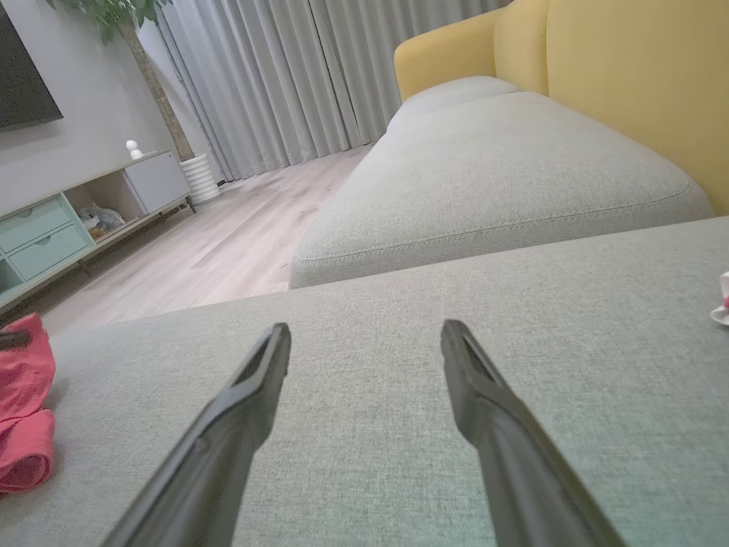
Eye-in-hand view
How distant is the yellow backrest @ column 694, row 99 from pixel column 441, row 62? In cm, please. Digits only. 219.4
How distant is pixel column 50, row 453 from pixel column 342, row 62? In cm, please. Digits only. 359.1
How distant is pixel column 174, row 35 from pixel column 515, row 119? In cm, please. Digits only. 368.8
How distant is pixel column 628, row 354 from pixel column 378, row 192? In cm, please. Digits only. 49.0
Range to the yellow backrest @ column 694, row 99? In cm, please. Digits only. 50.5
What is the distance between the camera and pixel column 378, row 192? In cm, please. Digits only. 62.4
